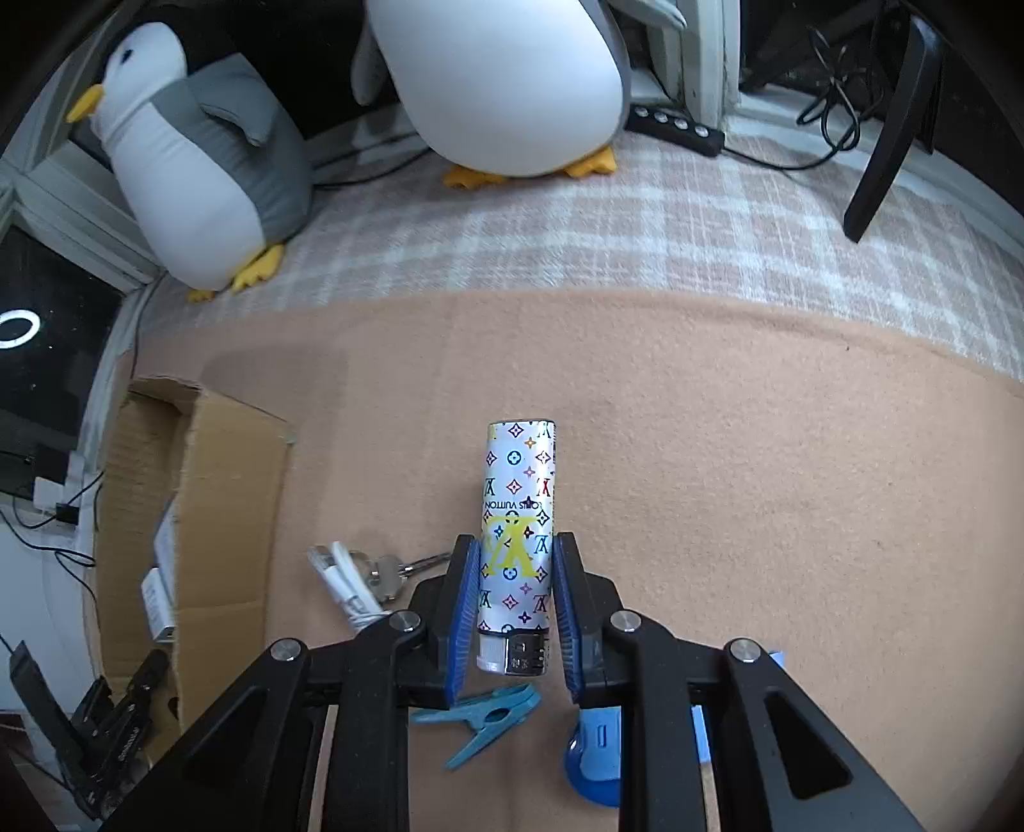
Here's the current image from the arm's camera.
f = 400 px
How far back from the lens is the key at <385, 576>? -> About 0.16 m from the camera.
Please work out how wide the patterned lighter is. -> I'd put it at 0.02 m.
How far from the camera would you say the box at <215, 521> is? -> 0.14 m.
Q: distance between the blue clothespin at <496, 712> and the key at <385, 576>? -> It's about 0.07 m.
